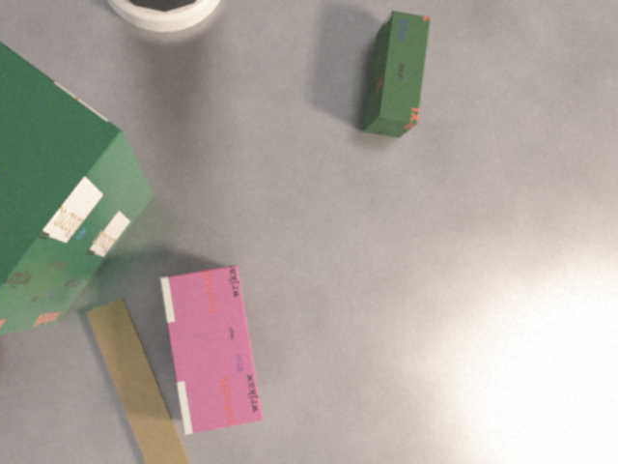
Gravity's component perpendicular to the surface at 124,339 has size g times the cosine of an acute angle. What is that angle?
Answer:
0°.
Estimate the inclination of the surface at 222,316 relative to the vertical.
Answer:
90°.
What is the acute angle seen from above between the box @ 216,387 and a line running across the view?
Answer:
80°.
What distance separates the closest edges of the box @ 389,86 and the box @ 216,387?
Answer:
13.0 cm.
